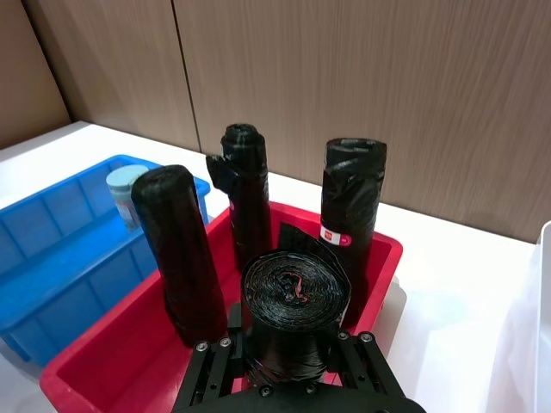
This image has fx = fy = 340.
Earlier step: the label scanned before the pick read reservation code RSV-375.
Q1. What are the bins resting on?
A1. A smooth white surface

Q2. Depth reading at the spot near [293, 301]?
A2. 12.2 centimeters.

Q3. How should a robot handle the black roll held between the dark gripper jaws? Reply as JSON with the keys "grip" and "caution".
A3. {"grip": "hold it around its sides with light, even pressure", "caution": "avoid snagging or tearing the thin plastic or letting it unroll"}

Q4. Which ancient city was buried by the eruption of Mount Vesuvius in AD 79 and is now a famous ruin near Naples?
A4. The city was Pompeii.

Q5. Based on this photo, what's the distance between the spot at [253, 119] and the spot near [52, 249]?
A5. 32.6 centimeters.

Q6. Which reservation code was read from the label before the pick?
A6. The reservation code read from the label was RSV-375.

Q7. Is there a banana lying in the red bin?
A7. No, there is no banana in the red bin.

